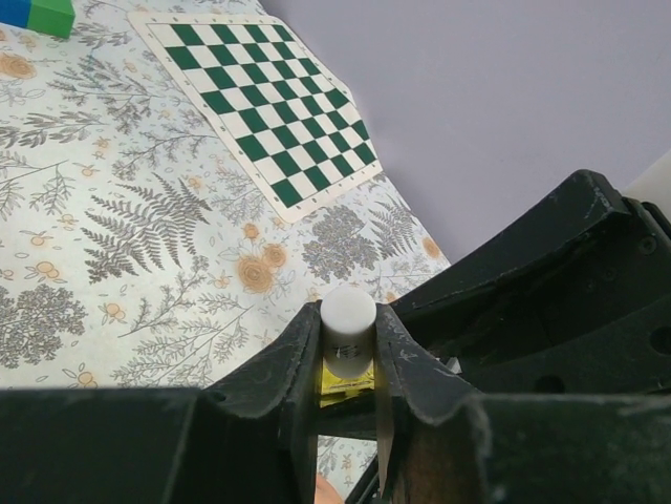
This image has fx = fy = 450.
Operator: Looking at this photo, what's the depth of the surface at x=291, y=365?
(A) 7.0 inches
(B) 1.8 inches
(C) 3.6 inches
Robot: C
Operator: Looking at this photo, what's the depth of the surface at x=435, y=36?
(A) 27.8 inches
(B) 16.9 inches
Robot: A
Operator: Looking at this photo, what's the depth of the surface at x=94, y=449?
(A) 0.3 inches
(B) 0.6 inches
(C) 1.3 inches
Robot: C
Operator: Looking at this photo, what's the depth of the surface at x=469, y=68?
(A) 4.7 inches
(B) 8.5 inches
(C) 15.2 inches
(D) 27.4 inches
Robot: D
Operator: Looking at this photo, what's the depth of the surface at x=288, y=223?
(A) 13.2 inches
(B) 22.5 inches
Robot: B
